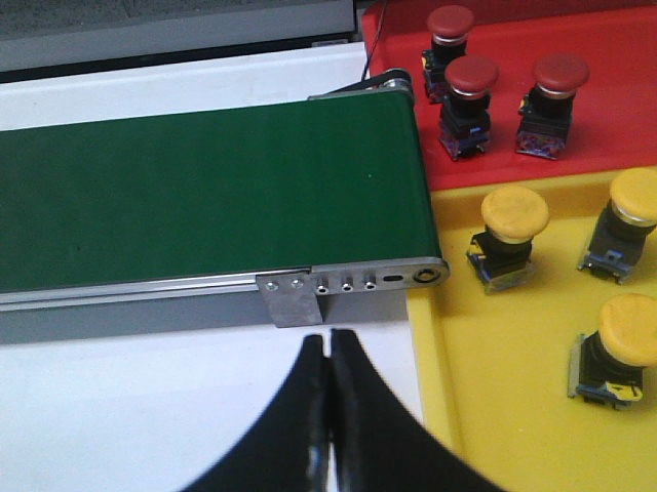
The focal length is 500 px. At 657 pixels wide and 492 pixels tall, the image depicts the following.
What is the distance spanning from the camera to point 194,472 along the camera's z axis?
0.31 meters

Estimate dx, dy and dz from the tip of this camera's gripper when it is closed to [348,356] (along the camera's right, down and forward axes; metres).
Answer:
(0.002, -0.008, -0.018)

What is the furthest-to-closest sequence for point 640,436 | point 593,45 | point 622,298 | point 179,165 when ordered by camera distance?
point 593,45 > point 179,165 > point 640,436 > point 622,298

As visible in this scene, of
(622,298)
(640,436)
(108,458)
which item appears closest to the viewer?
(622,298)

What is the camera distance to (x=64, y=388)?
0.35 m

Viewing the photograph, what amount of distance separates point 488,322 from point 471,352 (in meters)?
0.02

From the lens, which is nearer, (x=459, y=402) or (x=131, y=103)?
(x=459, y=402)

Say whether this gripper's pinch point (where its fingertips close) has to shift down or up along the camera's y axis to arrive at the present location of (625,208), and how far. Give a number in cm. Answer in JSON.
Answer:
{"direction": "up", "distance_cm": 4.7}

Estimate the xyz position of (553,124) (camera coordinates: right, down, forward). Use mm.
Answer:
(172, -83, 384)

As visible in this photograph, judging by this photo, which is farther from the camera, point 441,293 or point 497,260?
point 441,293

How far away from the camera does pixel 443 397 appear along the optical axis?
285 millimetres

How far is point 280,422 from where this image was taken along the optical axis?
0.08 metres

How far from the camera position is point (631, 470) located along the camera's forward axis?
27.8 cm

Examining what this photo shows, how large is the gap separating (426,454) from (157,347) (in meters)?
0.32

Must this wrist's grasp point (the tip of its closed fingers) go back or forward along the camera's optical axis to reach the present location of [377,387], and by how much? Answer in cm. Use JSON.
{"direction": "back", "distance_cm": 2.9}

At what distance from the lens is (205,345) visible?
0.35 m

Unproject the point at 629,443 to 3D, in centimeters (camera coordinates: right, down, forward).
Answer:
(17.1, 11.8, 28.6)

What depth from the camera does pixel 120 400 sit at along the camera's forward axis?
0.34 m

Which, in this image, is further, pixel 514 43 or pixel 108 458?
pixel 514 43

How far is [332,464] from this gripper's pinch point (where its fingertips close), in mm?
78

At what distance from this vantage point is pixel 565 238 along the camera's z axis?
0.37m

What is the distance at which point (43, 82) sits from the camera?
0.55m

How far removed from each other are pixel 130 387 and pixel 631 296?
306mm

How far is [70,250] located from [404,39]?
0.38 meters

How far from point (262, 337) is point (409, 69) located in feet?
1.00

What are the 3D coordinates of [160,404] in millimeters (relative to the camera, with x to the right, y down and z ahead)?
(-108, 111, 333)

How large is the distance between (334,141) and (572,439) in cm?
23.6
